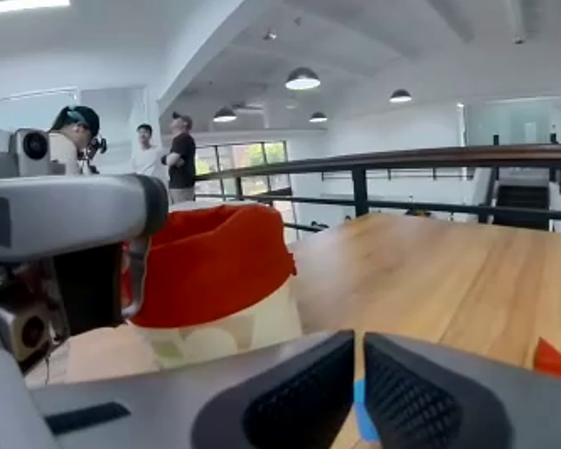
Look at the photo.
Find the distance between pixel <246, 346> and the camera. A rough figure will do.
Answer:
I'd estimate 23 centimeters.
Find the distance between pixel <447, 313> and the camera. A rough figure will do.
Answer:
I'd estimate 32 centimeters.
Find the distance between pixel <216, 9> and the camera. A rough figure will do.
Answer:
I'd estimate 175 centimeters.
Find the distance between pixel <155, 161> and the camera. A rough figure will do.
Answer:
I'd estimate 323 centimeters.
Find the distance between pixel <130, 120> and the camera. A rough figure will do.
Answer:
I'd estimate 368 centimeters.
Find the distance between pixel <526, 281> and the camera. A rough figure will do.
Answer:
I'd estimate 31 centimeters.
